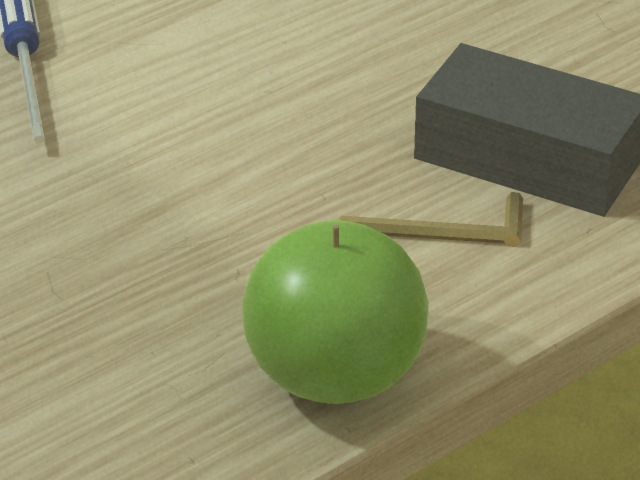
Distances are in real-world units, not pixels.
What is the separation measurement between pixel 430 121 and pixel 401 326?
18.0cm

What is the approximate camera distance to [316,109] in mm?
1126

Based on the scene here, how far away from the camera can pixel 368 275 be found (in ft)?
3.014

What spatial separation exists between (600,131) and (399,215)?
0.335 ft

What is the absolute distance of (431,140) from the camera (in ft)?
3.550

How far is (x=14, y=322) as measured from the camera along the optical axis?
3.282ft

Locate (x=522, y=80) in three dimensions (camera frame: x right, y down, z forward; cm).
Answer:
(9.8, -7.7, 108.1)

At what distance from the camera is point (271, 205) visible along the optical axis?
106.6cm

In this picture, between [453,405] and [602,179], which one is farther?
[602,179]

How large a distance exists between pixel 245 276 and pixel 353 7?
22.9 centimetres

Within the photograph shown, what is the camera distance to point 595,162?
104.2 cm

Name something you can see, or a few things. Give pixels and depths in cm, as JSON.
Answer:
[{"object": "block", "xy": [529, 128], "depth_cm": 105.1}]

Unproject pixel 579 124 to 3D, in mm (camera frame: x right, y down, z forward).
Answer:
(122, -54, 1053)

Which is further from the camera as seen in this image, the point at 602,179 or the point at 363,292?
the point at 602,179

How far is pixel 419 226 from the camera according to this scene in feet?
3.420

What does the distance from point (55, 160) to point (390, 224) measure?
17.2cm

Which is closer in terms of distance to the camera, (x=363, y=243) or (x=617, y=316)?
(x=363, y=243)

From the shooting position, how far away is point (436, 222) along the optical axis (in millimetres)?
1044
